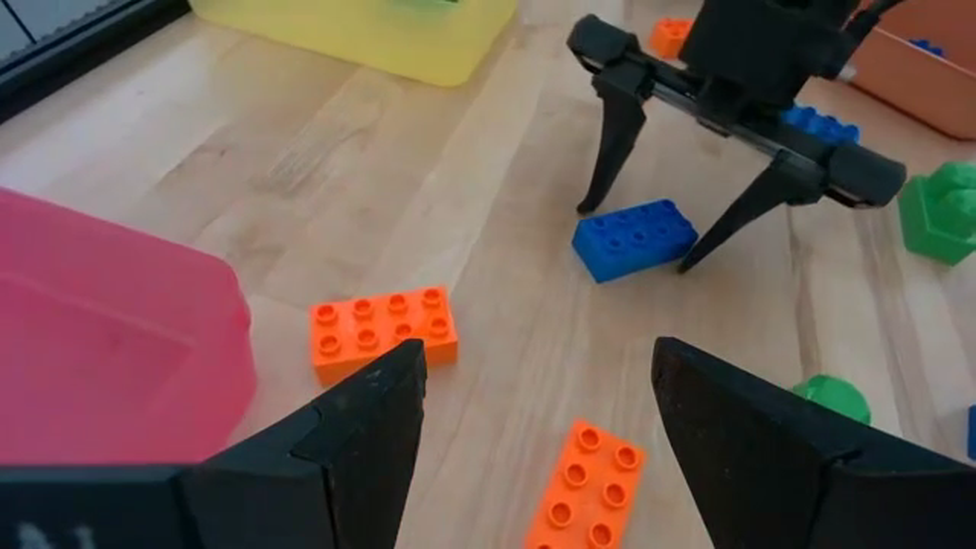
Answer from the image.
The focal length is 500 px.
range to the pink tray near (127, 363) from gripper tips	21 cm
the orange brick near (665, 29) left or right of hand	right
gripper-frame offset to the orange block near (587, 500)	right 3 cm; down 9 cm; forward 5 cm
the blue block near (632, 238) left-right relation to gripper	right
gripper-frame up/down to the orange brick near (665, 29)	up 12 cm
the orange brick near (665, 29) ahead of fingertips along the approach axis	39 cm
the blue block near (632, 238) distance along gripper axis	17 cm
